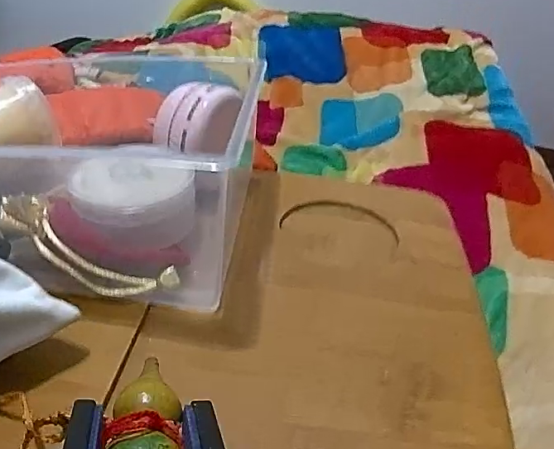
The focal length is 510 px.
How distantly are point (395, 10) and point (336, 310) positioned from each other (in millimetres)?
1601

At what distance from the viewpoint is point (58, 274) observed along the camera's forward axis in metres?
0.210

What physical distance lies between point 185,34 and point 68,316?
83.5cm

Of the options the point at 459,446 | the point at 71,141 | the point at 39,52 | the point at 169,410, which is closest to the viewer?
the point at 169,410

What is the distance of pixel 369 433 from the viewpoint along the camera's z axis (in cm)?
17.3

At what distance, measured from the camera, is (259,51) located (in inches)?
33.00

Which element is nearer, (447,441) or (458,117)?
(447,441)

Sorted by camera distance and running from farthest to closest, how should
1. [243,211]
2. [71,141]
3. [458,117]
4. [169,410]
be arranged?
[458,117] → [71,141] → [243,211] → [169,410]

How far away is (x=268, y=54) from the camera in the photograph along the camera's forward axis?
82.5 cm

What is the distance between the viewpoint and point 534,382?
14.52 inches

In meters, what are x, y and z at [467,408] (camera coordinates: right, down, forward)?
(0.080, 0.069, 0.187)

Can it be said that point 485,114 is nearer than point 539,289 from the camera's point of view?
No

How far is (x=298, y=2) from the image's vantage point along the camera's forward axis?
1.605 meters

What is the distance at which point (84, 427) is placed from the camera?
0.305 ft

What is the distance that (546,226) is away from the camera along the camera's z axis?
0.509 metres

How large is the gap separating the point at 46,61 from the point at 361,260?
236 mm

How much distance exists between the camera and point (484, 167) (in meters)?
0.579

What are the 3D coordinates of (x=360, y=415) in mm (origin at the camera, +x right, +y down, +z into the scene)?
(34, 68, 179)

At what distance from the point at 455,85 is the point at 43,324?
0.672 meters

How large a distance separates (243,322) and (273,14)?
834 mm

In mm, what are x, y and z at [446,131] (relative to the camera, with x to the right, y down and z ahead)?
(224, -123, 633)

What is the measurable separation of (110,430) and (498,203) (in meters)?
0.519

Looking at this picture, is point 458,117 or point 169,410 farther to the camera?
point 458,117
